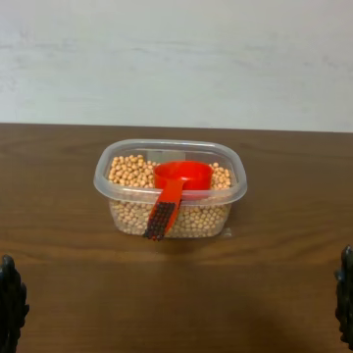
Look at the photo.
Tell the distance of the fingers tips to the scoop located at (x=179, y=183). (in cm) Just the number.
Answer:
22.0
